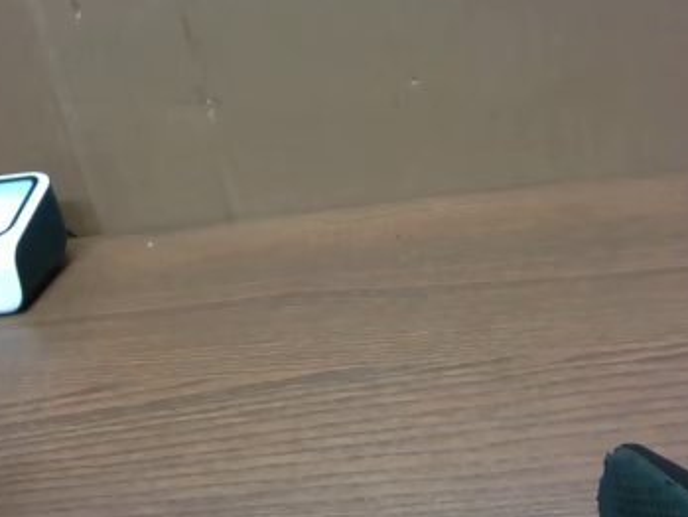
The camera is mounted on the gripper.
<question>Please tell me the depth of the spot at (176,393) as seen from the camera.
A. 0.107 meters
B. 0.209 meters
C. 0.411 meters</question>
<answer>C</answer>
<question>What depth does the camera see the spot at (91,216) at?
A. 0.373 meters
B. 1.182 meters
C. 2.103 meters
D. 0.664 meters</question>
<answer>D</answer>
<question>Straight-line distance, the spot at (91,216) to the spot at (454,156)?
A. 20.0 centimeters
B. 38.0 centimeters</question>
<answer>B</answer>
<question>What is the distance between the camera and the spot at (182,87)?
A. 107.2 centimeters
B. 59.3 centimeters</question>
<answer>B</answer>
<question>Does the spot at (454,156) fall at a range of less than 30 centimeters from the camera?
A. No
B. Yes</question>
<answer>A</answer>
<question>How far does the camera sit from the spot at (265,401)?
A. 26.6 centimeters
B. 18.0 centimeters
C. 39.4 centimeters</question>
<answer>C</answer>
